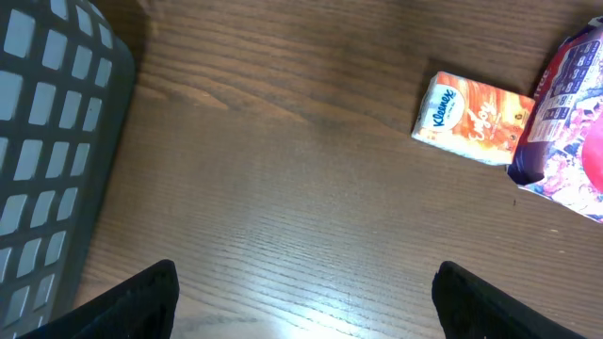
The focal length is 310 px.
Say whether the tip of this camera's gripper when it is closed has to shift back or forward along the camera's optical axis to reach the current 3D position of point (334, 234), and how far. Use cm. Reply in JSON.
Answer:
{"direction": "forward", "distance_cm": 17.5}

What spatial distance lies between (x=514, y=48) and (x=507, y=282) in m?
0.197

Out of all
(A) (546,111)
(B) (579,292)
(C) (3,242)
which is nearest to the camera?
(C) (3,242)

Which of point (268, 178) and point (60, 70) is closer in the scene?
point (60, 70)

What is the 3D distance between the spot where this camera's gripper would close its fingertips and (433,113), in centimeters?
18.6

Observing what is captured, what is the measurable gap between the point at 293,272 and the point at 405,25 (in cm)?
23.8

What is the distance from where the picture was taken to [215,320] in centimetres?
28.2

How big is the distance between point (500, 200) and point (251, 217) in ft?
0.707

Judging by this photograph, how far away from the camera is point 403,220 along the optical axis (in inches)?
10.38

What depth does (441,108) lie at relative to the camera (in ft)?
0.757

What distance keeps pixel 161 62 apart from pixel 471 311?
1.009 feet

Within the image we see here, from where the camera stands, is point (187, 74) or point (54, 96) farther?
point (187, 74)

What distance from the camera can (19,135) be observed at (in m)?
0.179

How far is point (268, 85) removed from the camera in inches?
10.88

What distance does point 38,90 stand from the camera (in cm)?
18.3

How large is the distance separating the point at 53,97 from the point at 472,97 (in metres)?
0.290

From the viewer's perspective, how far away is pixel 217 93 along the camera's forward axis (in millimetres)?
282

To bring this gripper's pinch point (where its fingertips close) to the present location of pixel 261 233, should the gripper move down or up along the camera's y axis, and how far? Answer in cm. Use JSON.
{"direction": "down", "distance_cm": 2.3}

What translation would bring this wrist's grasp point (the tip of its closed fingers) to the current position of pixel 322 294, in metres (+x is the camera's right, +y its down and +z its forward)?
(0.018, 0.076, 0.176)

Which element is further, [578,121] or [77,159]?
[77,159]

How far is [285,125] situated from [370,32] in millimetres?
110

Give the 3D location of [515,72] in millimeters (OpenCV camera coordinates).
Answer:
(178, -82, 254)

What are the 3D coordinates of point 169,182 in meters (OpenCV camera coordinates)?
(-0.126, 0.011, 0.287)

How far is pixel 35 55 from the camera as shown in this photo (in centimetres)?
17.5

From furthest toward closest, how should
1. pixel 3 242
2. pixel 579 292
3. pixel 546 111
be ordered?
pixel 579 292 → pixel 546 111 → pixel 3 242

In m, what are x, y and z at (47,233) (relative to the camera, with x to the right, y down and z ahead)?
(-0.191, 0.047, 0.226)

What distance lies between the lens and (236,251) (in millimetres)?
280
